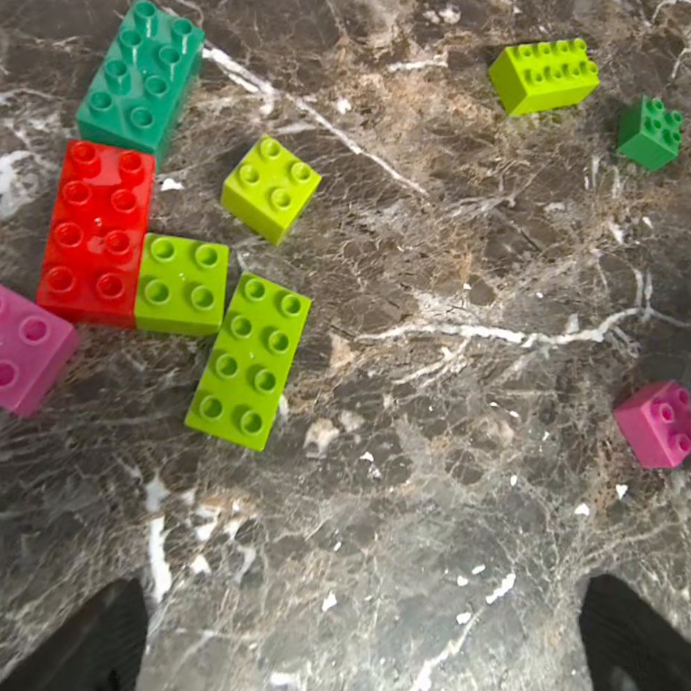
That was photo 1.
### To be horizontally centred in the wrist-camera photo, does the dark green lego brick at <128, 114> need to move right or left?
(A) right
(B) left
A

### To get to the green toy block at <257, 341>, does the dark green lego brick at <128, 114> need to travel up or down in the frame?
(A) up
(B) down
B

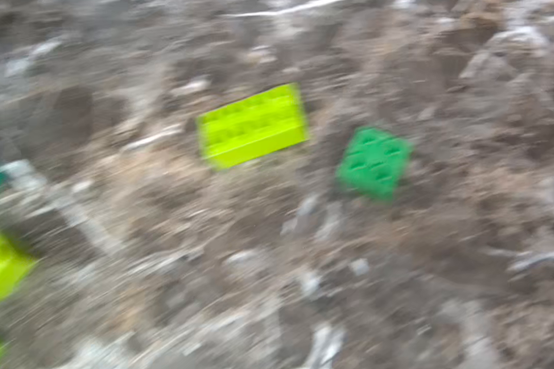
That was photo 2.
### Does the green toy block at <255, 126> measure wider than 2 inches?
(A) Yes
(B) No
B

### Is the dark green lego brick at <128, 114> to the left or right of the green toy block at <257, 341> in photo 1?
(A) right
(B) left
B

